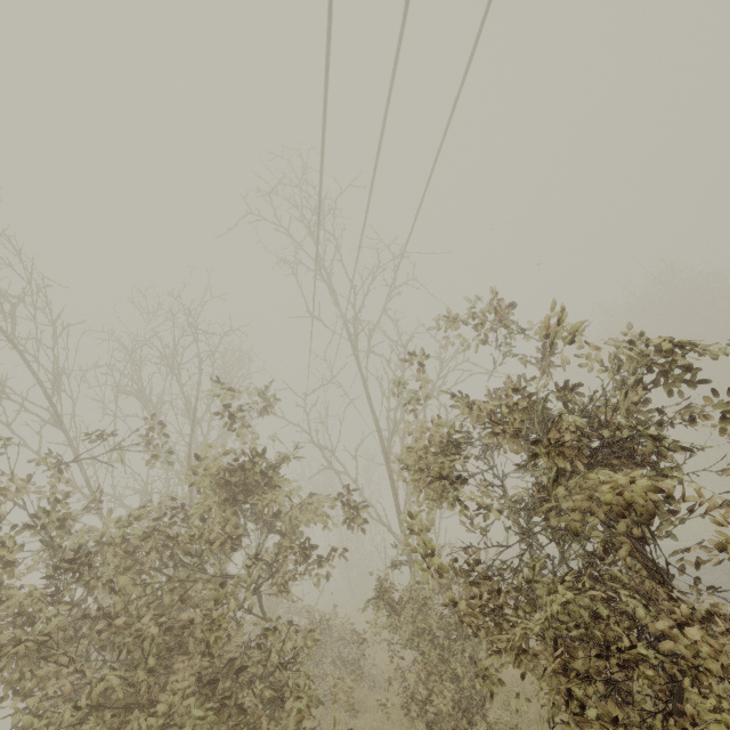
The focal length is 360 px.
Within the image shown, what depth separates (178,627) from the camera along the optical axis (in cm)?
404

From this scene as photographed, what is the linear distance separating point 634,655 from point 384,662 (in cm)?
929

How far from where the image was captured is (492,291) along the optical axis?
3.84 m

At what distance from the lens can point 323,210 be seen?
37.6ft

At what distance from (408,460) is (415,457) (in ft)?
0.26

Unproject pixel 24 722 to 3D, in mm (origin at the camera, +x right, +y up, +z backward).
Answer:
(-3363, -3532, -3605)

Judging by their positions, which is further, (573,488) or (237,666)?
(237,666)

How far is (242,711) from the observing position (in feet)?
13.1

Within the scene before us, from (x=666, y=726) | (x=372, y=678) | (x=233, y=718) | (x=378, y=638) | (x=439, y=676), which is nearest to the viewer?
(x=666, y=726)

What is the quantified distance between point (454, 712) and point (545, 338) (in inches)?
228

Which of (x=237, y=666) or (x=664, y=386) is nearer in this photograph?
(x=664, y=386)

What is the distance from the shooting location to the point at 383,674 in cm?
924

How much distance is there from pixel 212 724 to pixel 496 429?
4.32 m

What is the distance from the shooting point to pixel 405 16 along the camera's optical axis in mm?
5914

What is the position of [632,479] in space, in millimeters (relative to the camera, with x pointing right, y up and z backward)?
(1689, -724, -2305)

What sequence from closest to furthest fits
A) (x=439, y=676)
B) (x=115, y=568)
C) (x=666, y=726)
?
(x=666, y=726) → (x=115, y=568) → (x=439, y=676)

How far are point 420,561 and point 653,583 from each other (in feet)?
6.54

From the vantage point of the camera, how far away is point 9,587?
11.7 ft

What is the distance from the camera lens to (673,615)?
2.73m

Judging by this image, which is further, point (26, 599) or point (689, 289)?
point (689, 289)

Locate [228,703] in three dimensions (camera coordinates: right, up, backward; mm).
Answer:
(-1619, -4018, -4336)

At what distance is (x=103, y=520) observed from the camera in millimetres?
4184
